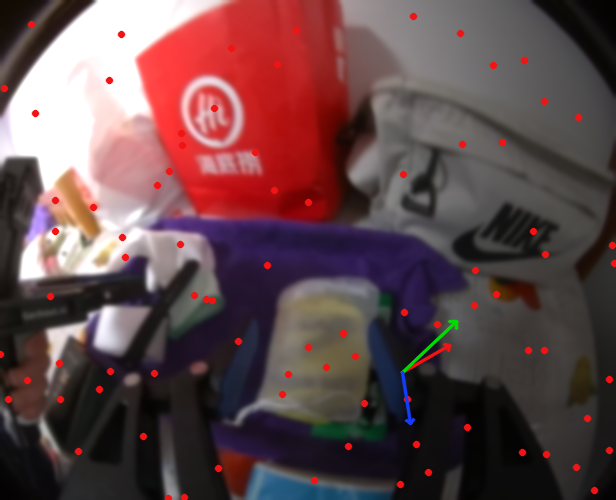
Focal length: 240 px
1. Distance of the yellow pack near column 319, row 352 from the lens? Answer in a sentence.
The picture puts the yellow pack near column 319, row 352 at a depth of 0.148 m.
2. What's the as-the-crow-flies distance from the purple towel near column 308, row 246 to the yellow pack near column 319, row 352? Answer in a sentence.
The segment joining the purple towel near column 308, row 246 and the yellow pack near column 319, row 352 has a length of 0.127 m.
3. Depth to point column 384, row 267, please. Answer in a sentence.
Relative to the camera, point column 384, row 267 sits at a depth of 0.220 m.
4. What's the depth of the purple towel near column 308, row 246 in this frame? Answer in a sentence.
The purple towel near column 308, row 246 sits 0.250 m from the camera.
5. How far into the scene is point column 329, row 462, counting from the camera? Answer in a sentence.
Judging by eye, point column 329, row 462 is 0.109 m from the camera.
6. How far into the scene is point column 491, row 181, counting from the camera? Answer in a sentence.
From the viewpoint of this photo, point column 491, row 181 is 0.151 m away.
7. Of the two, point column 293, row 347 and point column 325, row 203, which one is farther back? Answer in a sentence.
Comparing point column 293, row 347 with point column 325, row 203, the object at greater depth is point column 325, row 203.
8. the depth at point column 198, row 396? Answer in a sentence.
The range from the camera to point column 198, row 396 is 0.060 m.
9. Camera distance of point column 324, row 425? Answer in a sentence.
The distance between the lens and point column 324, row 425 is 0.143 m.
